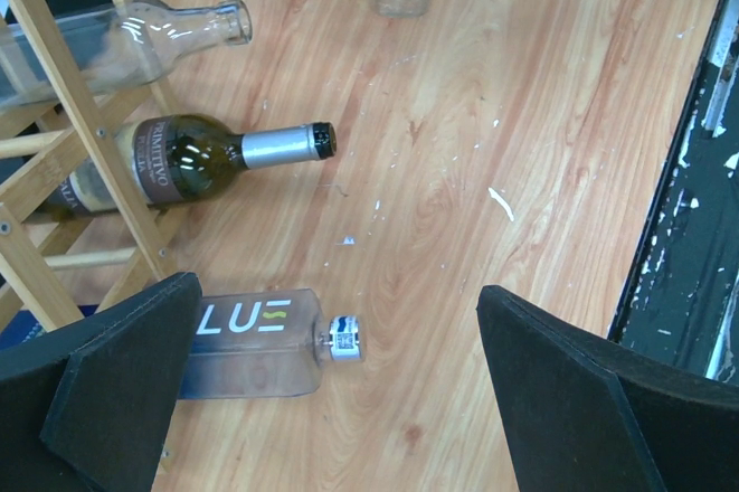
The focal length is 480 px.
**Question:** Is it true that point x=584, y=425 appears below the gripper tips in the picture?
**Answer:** Yes

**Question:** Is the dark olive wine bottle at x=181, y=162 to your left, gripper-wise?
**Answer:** Yes

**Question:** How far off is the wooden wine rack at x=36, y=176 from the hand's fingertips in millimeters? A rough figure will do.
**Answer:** 225 millimetres

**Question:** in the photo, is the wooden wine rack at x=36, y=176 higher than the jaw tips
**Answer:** Yes

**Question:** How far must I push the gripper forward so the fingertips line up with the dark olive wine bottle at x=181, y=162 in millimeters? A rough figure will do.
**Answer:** 190 millimetres

